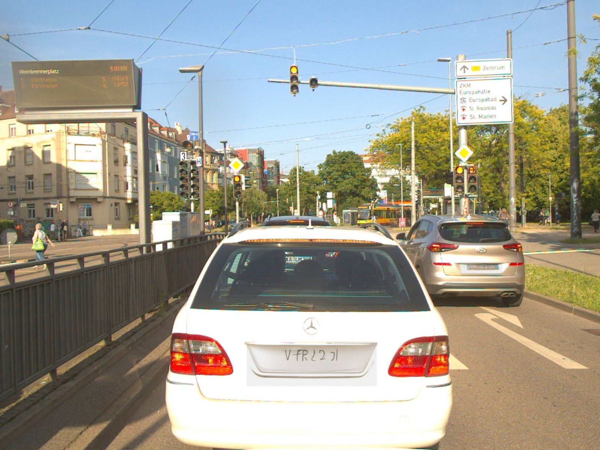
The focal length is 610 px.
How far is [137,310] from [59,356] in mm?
2346

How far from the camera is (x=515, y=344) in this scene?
25.2 ft

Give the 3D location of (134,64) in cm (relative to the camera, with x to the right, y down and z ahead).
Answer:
(-227, -210, 839)

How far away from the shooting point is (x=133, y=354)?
256 inches

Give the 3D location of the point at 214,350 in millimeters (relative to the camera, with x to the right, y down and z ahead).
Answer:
(-469, 655, 3350)

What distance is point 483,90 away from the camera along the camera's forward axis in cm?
1884

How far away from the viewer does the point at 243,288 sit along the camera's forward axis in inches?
144

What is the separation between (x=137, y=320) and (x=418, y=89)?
1405cm

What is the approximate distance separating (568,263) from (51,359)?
15.7m

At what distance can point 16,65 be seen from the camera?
8477 millimetres

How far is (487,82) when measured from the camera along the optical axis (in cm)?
1882

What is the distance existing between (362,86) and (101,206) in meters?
62.7

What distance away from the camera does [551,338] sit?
320 inches

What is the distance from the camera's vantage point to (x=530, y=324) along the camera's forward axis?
30.4 feet

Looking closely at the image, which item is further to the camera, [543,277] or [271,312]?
[543,277]

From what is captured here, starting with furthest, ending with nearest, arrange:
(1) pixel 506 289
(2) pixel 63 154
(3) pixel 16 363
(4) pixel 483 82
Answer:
(2) pixel 63 154 > (4) pixel 483 82 > (1) pixel 506 289 > (3) pixel 16 363

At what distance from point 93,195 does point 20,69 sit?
228 feet

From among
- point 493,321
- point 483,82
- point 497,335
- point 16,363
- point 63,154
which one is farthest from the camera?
point 63,154

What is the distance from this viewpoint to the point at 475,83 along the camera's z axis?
61.9ft

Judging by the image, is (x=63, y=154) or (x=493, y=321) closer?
(x=493, y=321)

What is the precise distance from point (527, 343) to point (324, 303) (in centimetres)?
529

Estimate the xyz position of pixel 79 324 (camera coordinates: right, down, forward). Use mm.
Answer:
(-2005, 864, 5589)

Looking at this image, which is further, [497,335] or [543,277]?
[543,277]
